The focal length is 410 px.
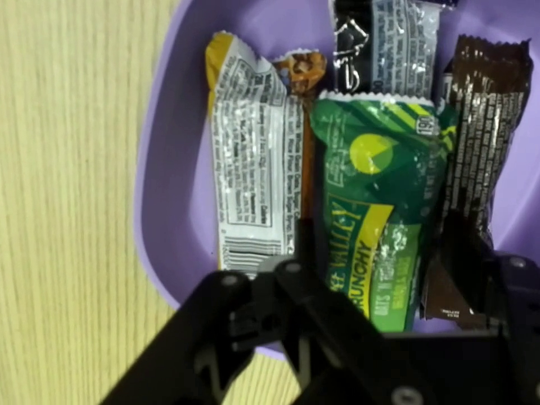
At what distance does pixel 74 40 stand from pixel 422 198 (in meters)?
0.156

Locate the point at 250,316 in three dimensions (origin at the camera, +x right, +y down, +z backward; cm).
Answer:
(-0.5, 3.1, -11.3)

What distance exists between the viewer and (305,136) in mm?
156

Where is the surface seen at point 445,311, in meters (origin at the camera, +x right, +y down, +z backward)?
(0.082, 0.051, -0.185)

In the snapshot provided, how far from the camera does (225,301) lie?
107mm

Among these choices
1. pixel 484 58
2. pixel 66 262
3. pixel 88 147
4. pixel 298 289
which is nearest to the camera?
pixel 298 289

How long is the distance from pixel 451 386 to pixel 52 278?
21.8 cm

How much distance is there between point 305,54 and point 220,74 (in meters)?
0.034

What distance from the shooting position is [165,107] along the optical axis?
16.1 cm

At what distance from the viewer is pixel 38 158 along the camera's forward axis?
0.204m

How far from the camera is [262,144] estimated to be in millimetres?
157

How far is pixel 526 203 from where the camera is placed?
18.5 centimetres

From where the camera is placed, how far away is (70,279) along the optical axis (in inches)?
9.15

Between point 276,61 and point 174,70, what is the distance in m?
0.041

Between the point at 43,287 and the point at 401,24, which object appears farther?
the point at 43,287

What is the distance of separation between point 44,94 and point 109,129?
3.0cm

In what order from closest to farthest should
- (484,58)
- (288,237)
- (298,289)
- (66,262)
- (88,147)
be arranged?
(298,289)
(484,58)
(288,237)
(88,147)
(66,262)

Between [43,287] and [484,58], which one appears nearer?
[484,58]

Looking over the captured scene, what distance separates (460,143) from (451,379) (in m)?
0.098

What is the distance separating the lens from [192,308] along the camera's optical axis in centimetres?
10.5

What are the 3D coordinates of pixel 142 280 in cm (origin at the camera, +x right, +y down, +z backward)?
(-6.8, 4.2, -22.9)

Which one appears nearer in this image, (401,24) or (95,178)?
(401,24)

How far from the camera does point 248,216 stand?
0.564 ft
